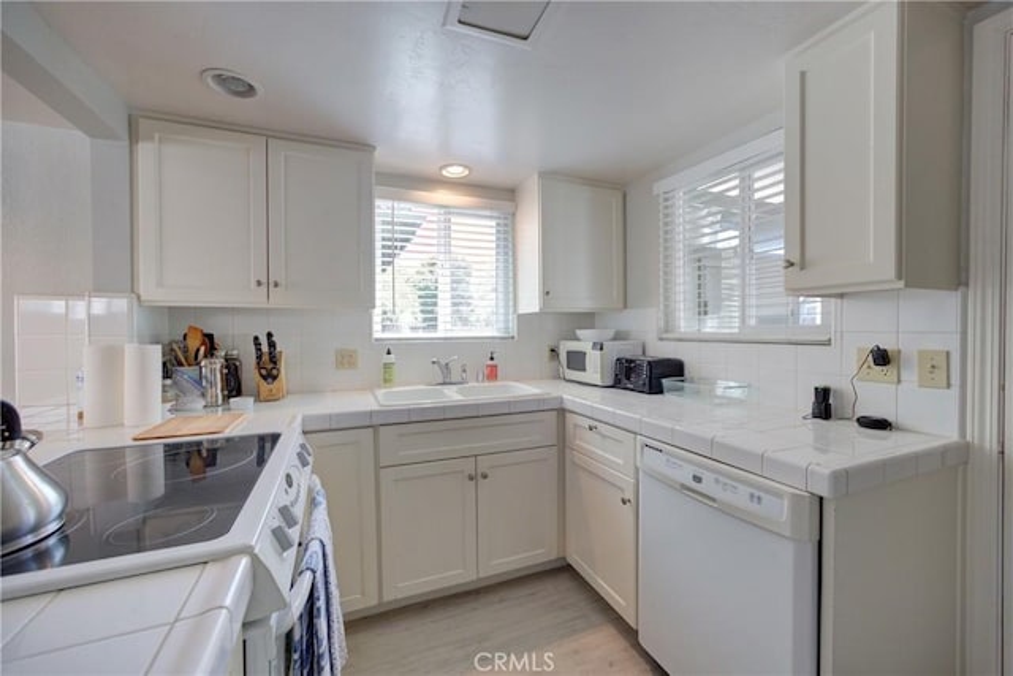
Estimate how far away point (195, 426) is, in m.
1.378
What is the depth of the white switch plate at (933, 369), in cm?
126.7
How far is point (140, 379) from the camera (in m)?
1.406
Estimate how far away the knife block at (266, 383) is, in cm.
195.6
